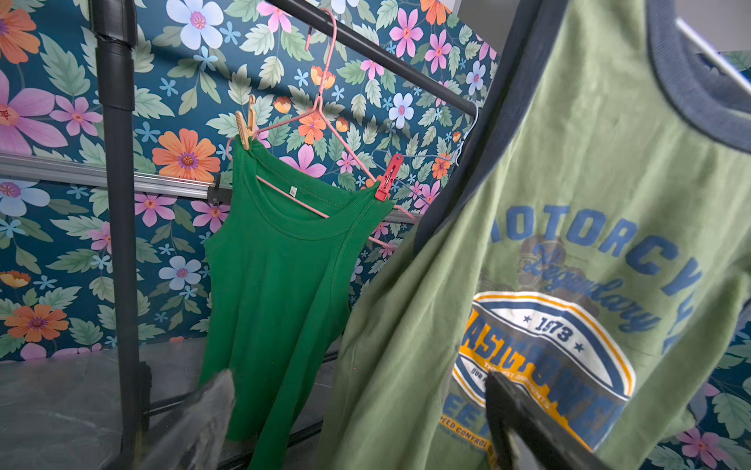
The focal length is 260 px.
Input: Is the separation between the small red clothespin @ (388, 179) and the tool tip below 7 inches?
Output: nope
